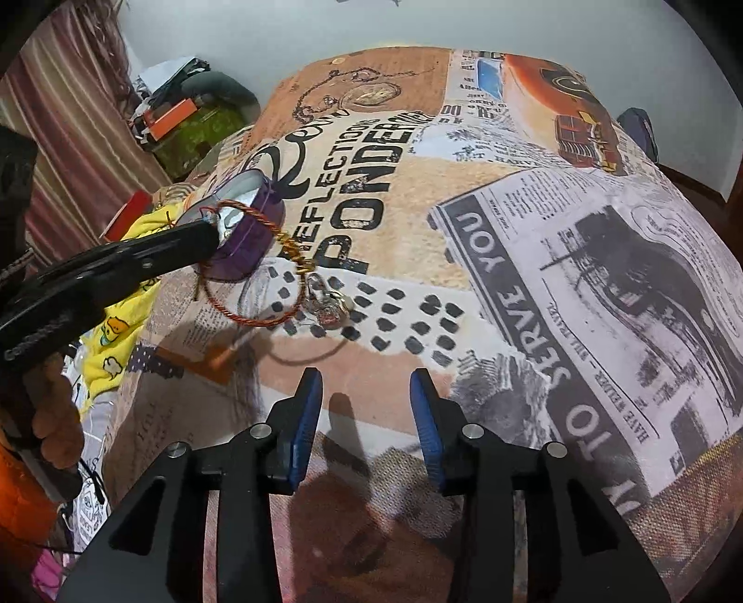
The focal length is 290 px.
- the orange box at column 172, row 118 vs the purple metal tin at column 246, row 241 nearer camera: purple metal tin
